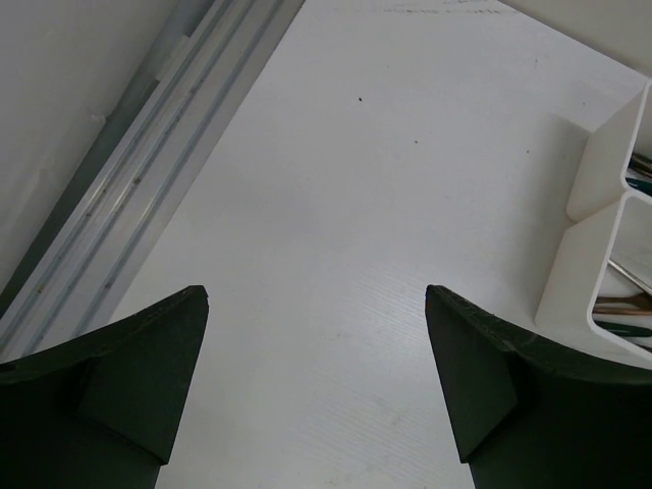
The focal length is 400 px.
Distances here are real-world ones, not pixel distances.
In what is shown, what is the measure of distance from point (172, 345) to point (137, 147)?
0.38 m

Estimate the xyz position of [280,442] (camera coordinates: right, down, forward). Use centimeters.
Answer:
(-4.3, 17.3, 35.6)

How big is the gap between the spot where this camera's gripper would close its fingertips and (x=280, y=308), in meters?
0.24

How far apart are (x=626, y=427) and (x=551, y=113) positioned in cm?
53.7

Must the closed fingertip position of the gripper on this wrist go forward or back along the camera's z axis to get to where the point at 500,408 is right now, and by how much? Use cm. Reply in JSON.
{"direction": "back", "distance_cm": 6.5}

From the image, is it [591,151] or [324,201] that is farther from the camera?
[591,151]

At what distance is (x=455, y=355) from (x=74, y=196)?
45.0 centimetres

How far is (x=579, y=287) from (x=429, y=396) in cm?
17.6

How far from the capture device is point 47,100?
1.177 ft

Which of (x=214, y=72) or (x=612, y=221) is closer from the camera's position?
(x=612, y=221)

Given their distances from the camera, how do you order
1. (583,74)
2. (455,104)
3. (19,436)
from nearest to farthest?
(19,436), (455,104), (583,74)

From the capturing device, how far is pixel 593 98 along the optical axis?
0.51m

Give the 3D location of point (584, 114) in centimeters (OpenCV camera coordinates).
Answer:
(32.3, -17.2, 49.9)

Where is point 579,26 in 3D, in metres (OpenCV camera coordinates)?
(0.327, -0.291, 0.515)

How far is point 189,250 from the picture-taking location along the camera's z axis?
0.39 meters

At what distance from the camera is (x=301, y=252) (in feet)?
1.32

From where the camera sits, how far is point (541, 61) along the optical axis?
0.51 m

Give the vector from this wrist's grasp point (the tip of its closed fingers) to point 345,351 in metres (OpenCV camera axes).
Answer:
(0.022, 0.082, 0.235)

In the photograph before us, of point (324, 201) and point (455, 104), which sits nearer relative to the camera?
point (324, 201)

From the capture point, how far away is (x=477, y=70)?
491 mm

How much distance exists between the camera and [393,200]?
1.417 ft

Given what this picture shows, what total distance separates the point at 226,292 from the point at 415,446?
230mm

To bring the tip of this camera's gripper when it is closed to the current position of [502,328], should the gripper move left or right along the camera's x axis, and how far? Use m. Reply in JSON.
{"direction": "right", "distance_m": 0.048}

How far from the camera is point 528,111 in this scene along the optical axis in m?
0.49

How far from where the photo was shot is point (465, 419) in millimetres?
107

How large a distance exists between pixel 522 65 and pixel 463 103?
0.11 m

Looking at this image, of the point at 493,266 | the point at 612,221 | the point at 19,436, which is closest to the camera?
the point at 19,436
